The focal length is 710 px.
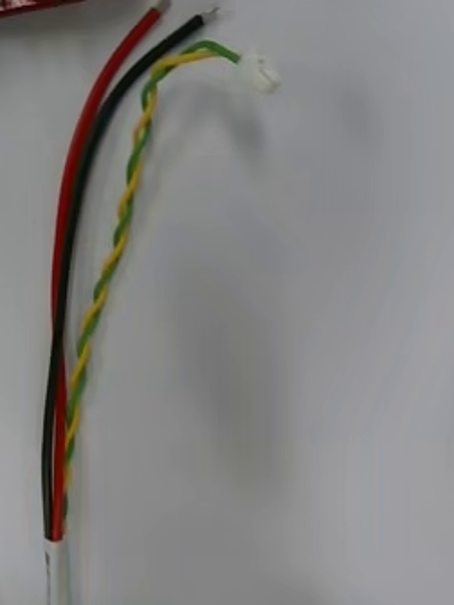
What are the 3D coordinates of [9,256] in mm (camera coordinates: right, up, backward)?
(-39, 8, -125)

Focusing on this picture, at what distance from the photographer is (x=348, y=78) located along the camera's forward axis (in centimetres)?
11.3

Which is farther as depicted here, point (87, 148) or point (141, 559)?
point (141, 559)

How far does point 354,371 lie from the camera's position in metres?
0.125

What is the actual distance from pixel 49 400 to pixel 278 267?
48mm

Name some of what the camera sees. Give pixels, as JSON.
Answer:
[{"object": "cable", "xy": [58, 344]}]

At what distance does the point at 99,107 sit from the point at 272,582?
9.4 cm

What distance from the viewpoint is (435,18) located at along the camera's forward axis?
109 millimetres

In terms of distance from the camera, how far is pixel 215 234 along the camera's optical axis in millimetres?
121

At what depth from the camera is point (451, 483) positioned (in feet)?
0.422

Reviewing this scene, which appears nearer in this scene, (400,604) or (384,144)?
(384,144)

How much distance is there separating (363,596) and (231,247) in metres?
0.072

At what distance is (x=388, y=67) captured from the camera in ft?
0.366

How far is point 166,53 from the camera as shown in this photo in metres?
0.114

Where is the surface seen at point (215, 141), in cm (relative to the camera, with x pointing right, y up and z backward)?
(-0.2, 2.6, -11.7)

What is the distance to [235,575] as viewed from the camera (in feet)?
0.452
